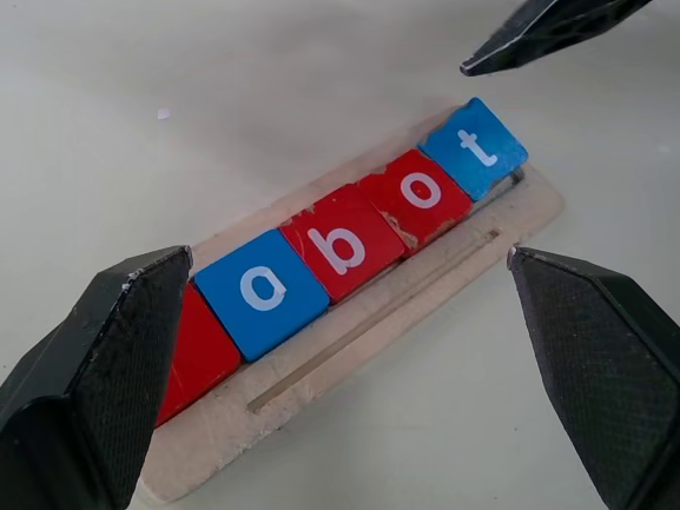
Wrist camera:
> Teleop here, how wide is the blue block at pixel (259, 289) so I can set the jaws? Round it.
Somewhere near 3 cm.
